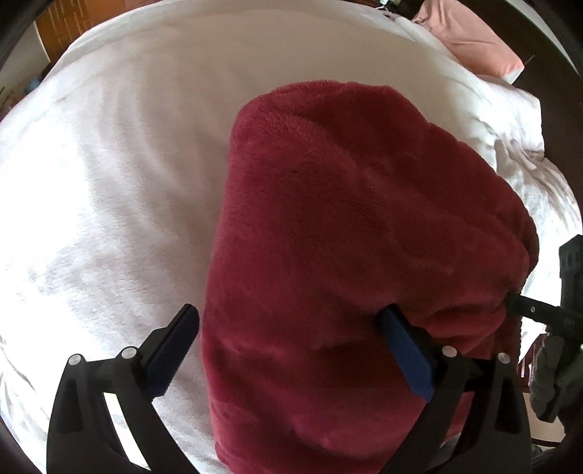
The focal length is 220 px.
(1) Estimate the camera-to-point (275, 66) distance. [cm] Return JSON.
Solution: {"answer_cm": 22.4}
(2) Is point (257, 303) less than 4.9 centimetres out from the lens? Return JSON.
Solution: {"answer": false}
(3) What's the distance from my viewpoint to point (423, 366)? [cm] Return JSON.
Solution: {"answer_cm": 6.4}
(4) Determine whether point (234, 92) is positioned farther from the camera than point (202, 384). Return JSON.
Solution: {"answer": true}
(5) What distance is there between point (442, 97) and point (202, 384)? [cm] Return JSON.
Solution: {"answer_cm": 52.9}
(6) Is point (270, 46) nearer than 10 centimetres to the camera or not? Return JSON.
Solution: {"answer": false}
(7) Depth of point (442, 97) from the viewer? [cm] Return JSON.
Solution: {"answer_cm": 27.8}
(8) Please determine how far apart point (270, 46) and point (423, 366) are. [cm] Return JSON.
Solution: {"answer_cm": 37.1}
